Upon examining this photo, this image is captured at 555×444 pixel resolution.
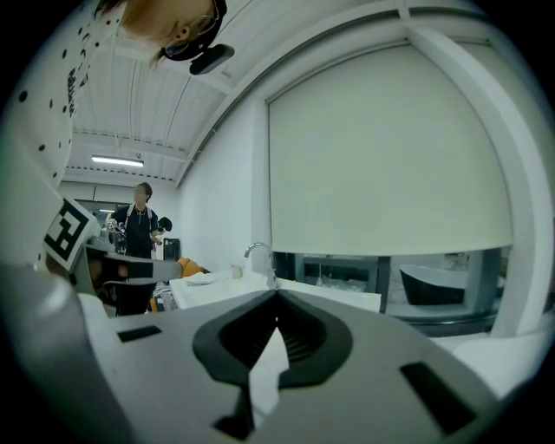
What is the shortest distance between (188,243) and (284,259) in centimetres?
197.5

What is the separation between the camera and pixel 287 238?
919 mm

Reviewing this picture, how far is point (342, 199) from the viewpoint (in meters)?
0.681

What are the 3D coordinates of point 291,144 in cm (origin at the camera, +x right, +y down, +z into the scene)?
(10.4, -60.0, 93.1)

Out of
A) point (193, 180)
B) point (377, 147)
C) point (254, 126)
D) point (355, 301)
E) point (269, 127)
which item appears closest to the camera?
point (355, 301)

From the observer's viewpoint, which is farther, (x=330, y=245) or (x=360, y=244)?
(x=330, y=245)

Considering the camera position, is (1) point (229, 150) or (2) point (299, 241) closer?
(2) point (299, 241)

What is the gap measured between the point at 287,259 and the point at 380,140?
3.577 ft

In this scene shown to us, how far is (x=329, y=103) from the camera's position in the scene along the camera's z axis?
717 mm

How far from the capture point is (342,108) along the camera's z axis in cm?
65.9

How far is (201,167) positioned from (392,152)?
2.366m

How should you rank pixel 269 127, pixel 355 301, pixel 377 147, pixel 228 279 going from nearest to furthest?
pixel 355 301 < pixel 377 147 < pixel 228 279 < pixel 269 127

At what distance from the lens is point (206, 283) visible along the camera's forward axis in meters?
0.716

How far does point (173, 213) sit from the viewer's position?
132.47 inches

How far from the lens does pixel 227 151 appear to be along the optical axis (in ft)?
4.192

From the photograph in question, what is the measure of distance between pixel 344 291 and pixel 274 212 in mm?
716

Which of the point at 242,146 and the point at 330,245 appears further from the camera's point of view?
the point at 242,146

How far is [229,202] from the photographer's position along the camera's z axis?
1.141 m

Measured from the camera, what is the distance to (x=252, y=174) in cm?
96.5

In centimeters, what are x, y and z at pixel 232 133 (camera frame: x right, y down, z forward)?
(-50.6, -98.4, 125.5)

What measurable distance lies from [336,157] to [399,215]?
47.5cm

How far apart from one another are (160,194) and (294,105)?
4.301m

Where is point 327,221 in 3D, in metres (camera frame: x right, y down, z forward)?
(0.285, 0.001, 0.735)
